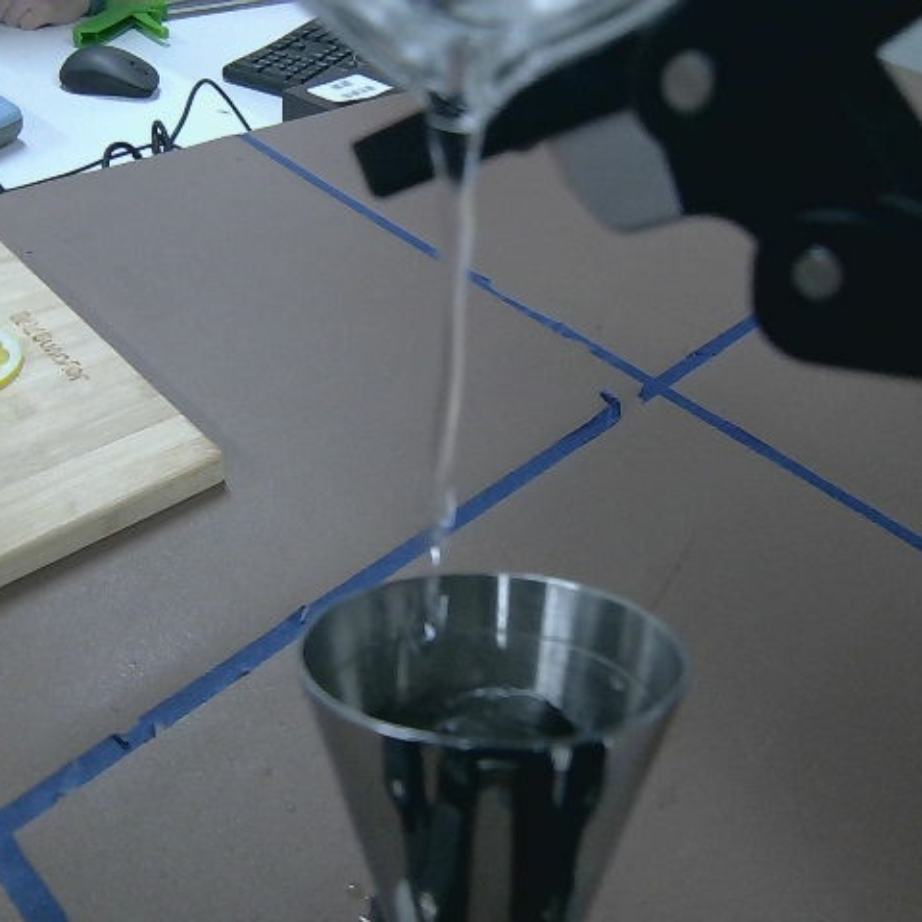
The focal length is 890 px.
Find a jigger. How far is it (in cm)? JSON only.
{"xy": [490, 771], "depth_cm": 9.9}
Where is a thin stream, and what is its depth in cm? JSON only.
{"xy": [456, 346], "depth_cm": 51.4}
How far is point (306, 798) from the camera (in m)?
0.309
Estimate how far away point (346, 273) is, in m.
0.569
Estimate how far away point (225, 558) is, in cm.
38.4
